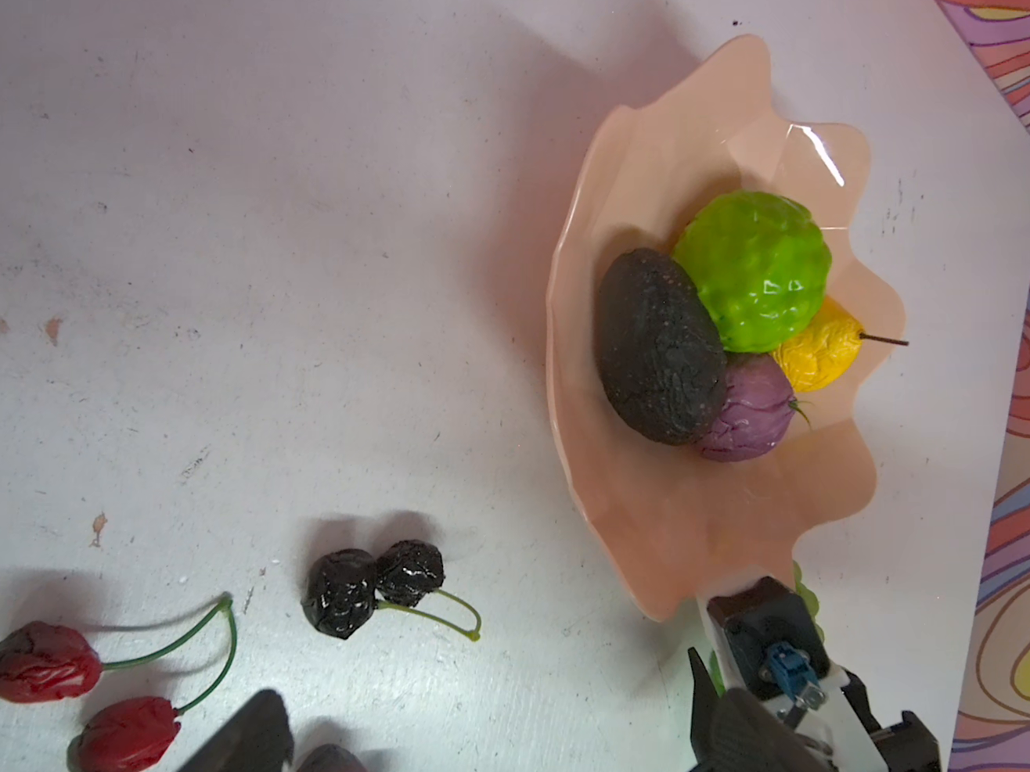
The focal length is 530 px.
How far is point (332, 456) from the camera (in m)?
0.219
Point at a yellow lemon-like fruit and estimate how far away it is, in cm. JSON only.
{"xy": [816, 356], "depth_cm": 27.9}
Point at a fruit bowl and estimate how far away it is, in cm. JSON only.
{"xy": [696, 525], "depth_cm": 28.8}
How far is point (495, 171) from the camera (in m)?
0.245
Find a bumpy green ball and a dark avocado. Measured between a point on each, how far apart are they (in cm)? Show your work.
Bumpy green ball: at (754, 254), depth ≈ 23.9 cm
Dark avocado: at (660, 352), depth ≈ 23.5 cm
Offset across the image ≈ 6.1 cm
Depth offset = 23.9 − 23.5 = 0.4 cm
Straight-line distance = √(offset across the image² + depth offset²) = √(6.1² + 0.4²) = 6.1 cm
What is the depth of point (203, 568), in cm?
19.9
